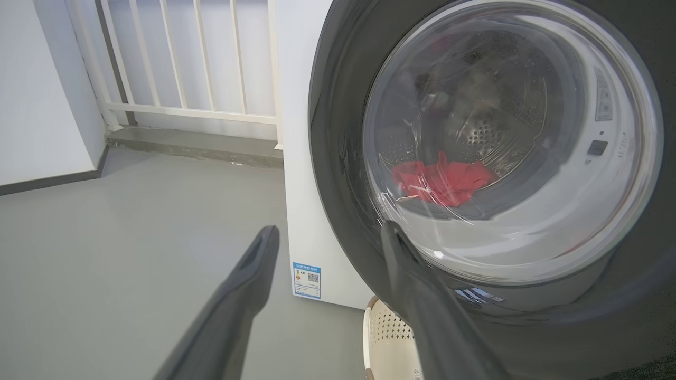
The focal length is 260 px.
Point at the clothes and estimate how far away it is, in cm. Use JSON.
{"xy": [443, 182], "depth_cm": 44.7}
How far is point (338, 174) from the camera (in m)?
0.401
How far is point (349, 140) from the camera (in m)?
0.393
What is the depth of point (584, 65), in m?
0.312
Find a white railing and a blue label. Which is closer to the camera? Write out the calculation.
White railing: at (204, 58), depth ≈ 101.1 cm
Blue label: at (308, 281), depth ≈ 56.0 cm
Compare the depths: 56.0 < 101.1
Answer: blue label
